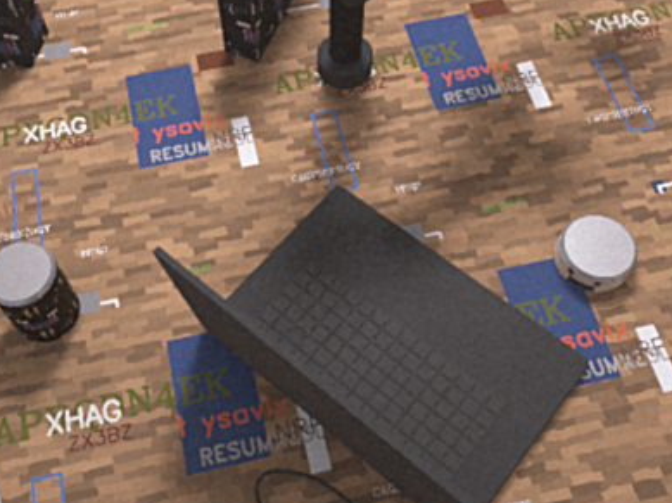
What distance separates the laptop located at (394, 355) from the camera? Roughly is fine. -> approximately 36 inches
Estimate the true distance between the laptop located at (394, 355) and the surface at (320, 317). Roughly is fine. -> approximately 4 inches
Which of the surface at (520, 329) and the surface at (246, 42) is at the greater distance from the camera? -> the surface at (246, 42)
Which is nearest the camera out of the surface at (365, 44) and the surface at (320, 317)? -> the surface at (320, 317)
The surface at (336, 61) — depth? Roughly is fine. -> approximately 42 inches
